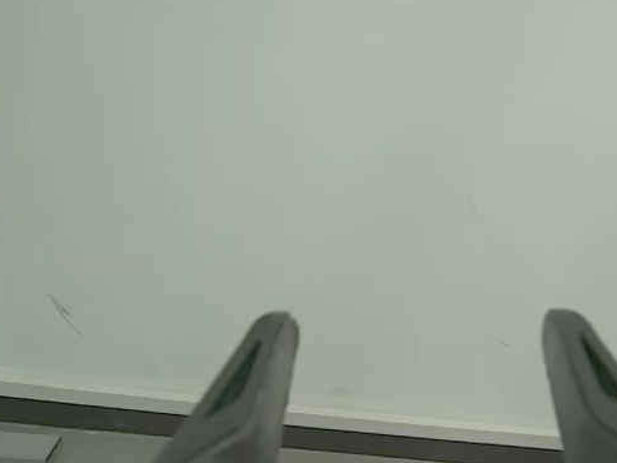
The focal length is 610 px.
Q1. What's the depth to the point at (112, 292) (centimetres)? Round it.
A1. about 76 cm

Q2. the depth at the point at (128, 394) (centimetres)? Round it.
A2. about 81 cm

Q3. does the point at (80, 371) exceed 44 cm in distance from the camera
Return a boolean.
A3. true

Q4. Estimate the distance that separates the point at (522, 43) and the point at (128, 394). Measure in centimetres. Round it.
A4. about 63 cm

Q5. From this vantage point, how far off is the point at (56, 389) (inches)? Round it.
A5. about 32 in

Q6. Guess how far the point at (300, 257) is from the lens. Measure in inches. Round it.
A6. about 28 in

